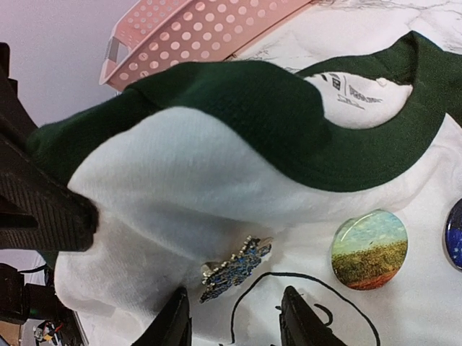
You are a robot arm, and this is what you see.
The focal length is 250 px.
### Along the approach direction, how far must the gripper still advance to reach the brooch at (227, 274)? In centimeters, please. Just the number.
0.9

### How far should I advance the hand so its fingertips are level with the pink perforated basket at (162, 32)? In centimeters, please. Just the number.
17.6

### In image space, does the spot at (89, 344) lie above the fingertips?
no

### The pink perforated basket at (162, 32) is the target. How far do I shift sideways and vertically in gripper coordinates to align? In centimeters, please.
6.6 to the left and 12.3 up

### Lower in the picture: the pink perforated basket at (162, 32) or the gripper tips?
the gripper tips

